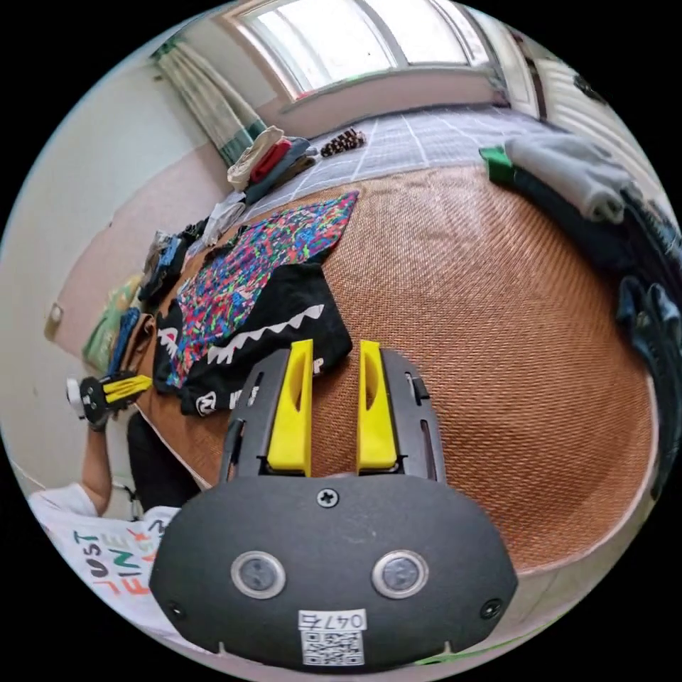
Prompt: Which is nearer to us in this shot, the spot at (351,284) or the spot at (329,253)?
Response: the spot at (351,284)

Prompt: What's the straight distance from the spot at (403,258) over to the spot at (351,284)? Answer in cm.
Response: around 8.7 centimeters

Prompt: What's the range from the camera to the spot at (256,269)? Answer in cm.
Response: around 42.7 centimeters

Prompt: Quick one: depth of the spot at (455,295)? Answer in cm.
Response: around 21.0 centimeters

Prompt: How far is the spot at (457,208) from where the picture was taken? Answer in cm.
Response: around 26.9 centimeters

